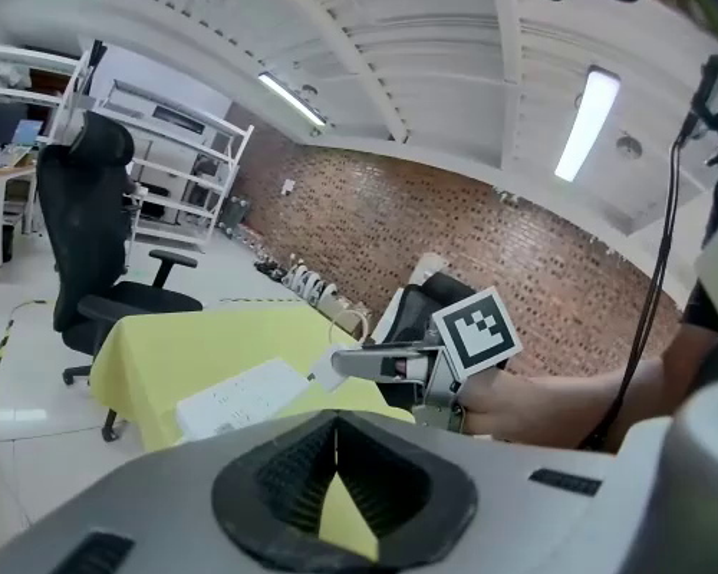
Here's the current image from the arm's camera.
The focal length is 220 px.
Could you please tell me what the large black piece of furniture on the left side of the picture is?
An office chair
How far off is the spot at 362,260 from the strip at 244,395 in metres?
In the real scene, the strip at 244,395 and the spot at 362,260 are separated by 2.81 meters, point to point.
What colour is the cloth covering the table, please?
Yellow
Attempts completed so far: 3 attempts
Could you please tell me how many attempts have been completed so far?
So far, 3 attempts have been completed.
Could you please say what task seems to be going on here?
Plugging something into a power strip
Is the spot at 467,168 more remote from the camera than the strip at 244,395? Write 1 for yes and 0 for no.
1
